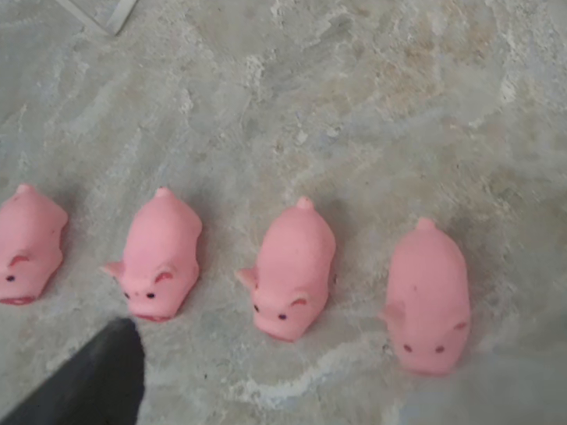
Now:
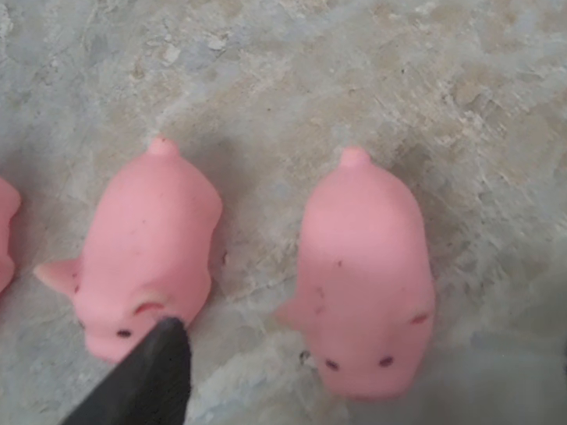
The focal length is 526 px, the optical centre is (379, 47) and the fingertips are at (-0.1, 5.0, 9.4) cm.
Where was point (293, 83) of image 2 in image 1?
[383, 166]
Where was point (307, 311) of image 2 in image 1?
[393, 315]
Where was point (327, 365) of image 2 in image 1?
[405, 349]
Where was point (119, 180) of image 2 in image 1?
[280, 220]
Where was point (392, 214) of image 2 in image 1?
[449, 260]
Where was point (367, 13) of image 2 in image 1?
[435, 122]
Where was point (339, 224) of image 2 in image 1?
[415, 263]
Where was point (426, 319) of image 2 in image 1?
[465, 328]
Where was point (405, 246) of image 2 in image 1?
[455, 281]
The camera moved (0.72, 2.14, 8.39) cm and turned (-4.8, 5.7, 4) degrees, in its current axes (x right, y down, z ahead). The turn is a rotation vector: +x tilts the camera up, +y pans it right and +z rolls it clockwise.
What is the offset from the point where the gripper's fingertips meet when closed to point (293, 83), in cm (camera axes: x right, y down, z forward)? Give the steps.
In image 1: (383, 166)
Lens distortion: small
Without the rotation = (383, 166) rotated by (4.8, -5.7, -4) degrees = (338, 122)
Parallax in x = 338 - 293 = 45 px
Pixels from centre = 338 - 379 = -41 px
Depth = (focal length * move right - pixels from centre * move ahead) / parallax = (526 * 0.72 - (-41) * 8.39) / 45 = (378.72 - (-343.99)) / 45 = 722.71 / 45 = 16.1 cm
Right of the camera = (x - centre x) * depth / focal length = (293 - 379) * 16.1 / 526 = -2.6 cm
Down from the camera = (y - centre y) * depth / focal length = (83 - 47) * 16.1 / 526 = 1.1 cm
Offset = (right, down, depth) - fingertips = (-2.6, 1.1, 16.1) - (-0.1, 5.0, 9.4) = (-2.5, -3.9, 6.7) cm
Between the fingers? no
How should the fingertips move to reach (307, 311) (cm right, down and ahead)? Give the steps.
In image 1: (393, 315)
Lens distortion: small
Without the rotation = (393, 315) rotated by (4.8, -5.7, -4) degrees = (358, 262)
Parallax in x = 358 - 307 = 51 px
Pixels from centre = 358 - 379 = -21 px
Depth = (focal length * move right - pixels from centre * move ahead) / parallax = (526 * 0.72 - (-21) * 8.39) / 51 = (378.72 - (-176.19)) / 51 = 554.91 / 51 = 10.9 cm
Right of the camera: about -1.5 cm
Down from the camera: about 5.1 cm
Offset = (right, down, depth) - fingertips = (-1.5, 5.1, 10.9) - (-0.1, 5.0, 9.4) = (-1.4, 0.1, 1.5) cm
Between the fingers? maybe
